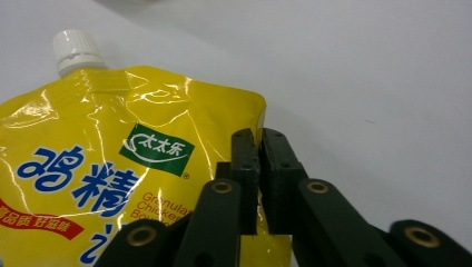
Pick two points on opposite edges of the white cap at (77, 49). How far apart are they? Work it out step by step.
Actual size ≈ 1.9 cm
Endpoints: (54, 55), (95, 46)
Size in pixels = √((95 − 54)² + (55 − 46)²) = 42 px
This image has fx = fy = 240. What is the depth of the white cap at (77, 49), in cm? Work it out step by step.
Distance from the camera = focal length × actual size / size in pixels = 240 × 1.9 / 42 = 10.9 cm
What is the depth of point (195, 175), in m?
0.111
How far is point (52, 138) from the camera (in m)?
0.109
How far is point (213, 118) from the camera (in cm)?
10.5
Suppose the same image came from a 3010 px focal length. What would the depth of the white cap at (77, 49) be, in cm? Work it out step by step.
Distance from the camera = focal length × actual size / size in pixels = 3010 × 1.9 / 42 = 136.2 cm
